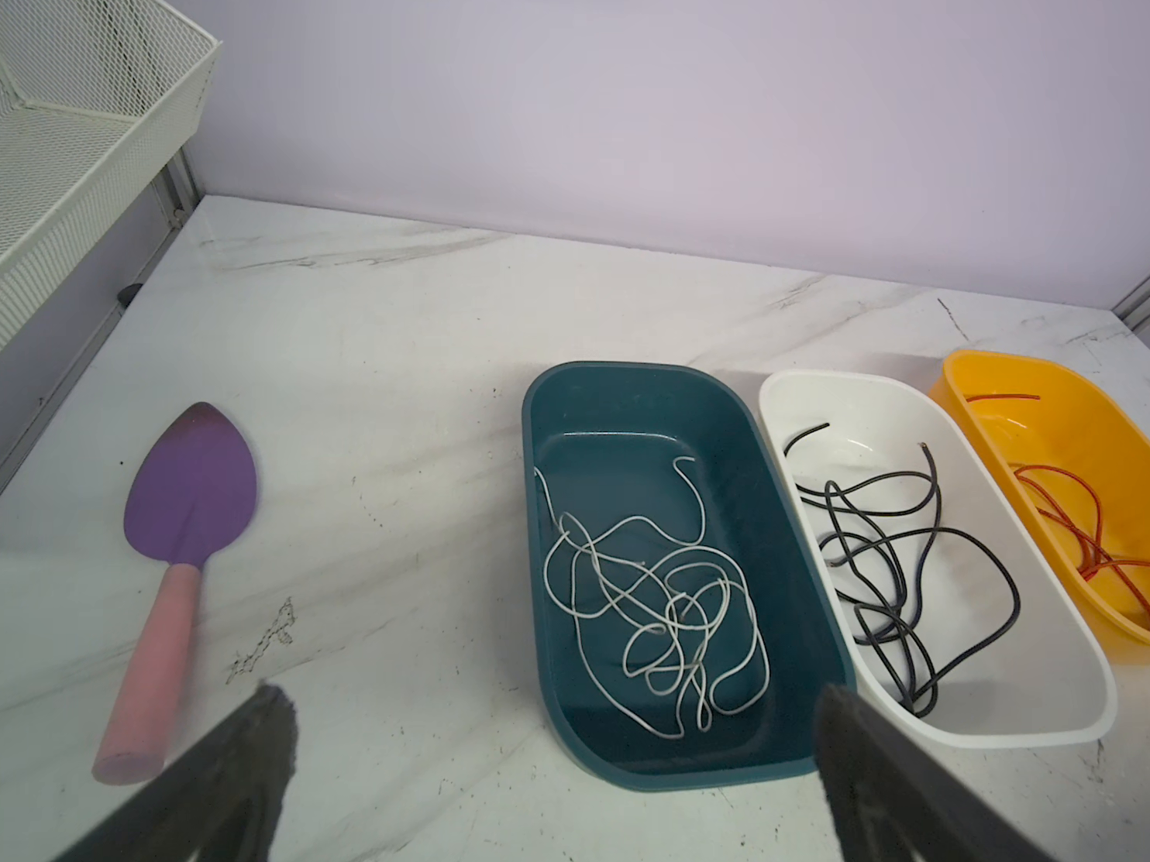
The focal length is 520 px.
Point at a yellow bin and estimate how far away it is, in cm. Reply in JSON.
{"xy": [1119, 469], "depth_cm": 44.0}
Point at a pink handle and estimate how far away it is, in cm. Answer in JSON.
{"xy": [137, 733], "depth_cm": 22.9}
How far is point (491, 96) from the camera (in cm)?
50.5
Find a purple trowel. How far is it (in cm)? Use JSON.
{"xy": [194, 492], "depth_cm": 32.9}
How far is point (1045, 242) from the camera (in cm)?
64.2
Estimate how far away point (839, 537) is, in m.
0.388
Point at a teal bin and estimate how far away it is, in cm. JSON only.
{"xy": [612, 417], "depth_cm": 40.5}
